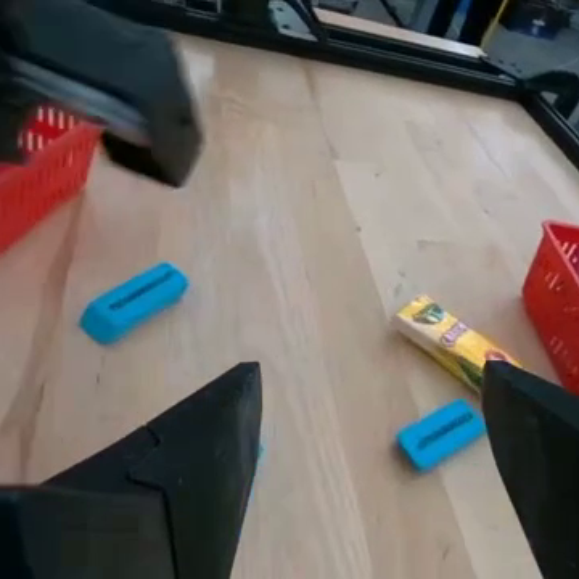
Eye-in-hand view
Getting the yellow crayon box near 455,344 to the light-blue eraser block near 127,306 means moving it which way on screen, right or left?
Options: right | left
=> left
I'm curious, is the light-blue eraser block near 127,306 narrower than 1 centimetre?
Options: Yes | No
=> No
